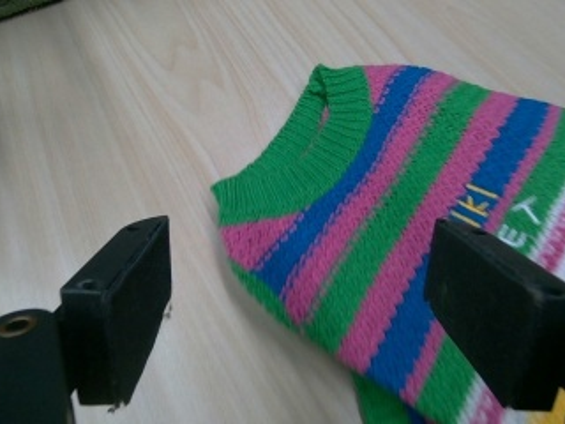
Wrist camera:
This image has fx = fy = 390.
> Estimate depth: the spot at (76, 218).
19.9 cm
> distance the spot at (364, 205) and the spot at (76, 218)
15.0 cm
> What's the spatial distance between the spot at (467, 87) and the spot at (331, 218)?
10.5 cm
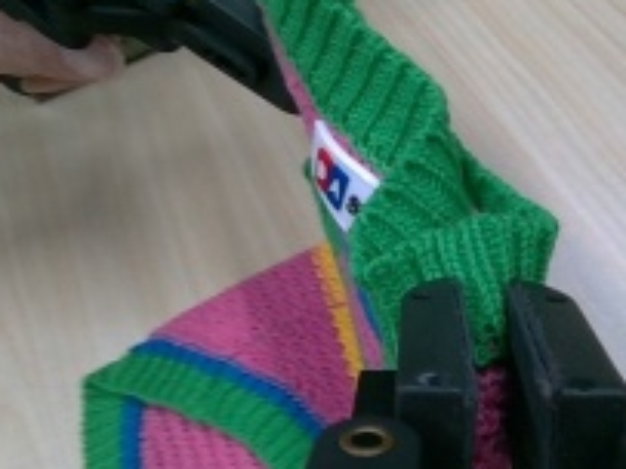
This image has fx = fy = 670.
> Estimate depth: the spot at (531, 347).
8.2 cm
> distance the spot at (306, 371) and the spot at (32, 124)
21.5 cm
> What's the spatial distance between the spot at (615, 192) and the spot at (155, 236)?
18.8 cm
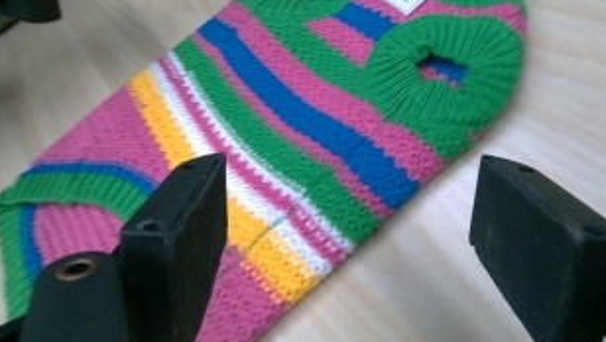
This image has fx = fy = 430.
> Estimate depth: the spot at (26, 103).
28.4 cm
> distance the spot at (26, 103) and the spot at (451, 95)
27.0 cm
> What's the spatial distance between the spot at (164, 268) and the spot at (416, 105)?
13.2 cm
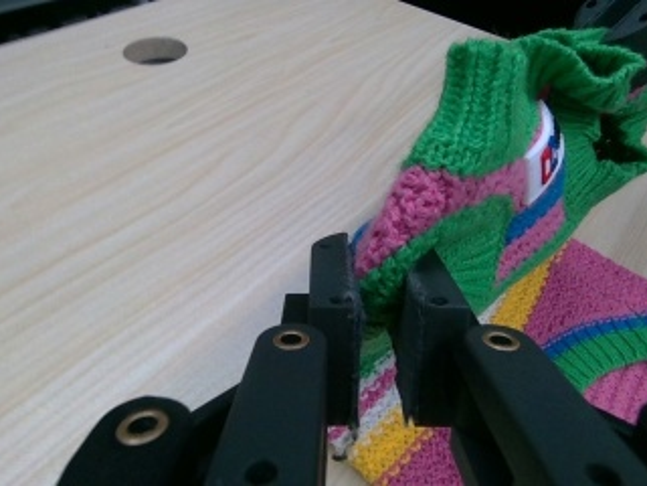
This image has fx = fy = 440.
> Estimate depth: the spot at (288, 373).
6.5 cm
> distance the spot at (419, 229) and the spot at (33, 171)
25.3 cm
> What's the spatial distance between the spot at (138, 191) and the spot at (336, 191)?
11.2 cm
